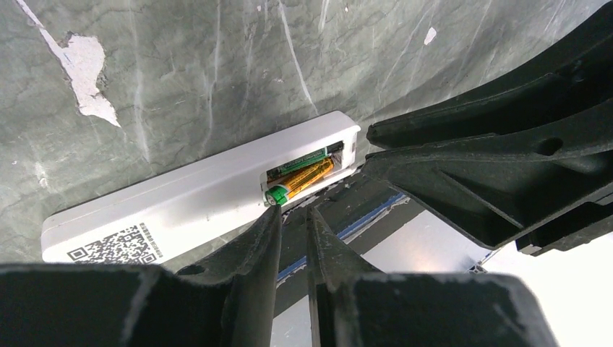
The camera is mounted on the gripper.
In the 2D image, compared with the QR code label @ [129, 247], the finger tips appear higher.
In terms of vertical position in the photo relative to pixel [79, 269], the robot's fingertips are further up.
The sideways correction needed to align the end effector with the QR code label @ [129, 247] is 6.8cm to the left.
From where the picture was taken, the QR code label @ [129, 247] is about 13.0cm away.
